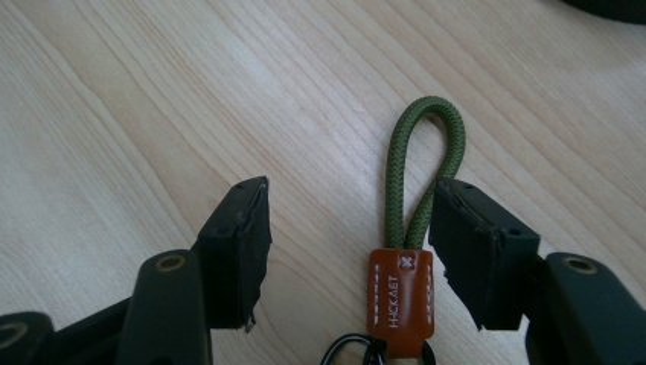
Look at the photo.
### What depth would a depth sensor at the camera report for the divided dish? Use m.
I can't tell, because I don't see any divided dish.

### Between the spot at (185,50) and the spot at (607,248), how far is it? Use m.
That's roughly 0.202 metres.

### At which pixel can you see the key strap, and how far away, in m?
(415,221), 0.132 metres

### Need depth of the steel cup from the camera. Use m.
There isn't a steel cup in this view.

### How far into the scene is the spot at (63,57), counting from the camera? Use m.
I'd estimate 0.152 metres.

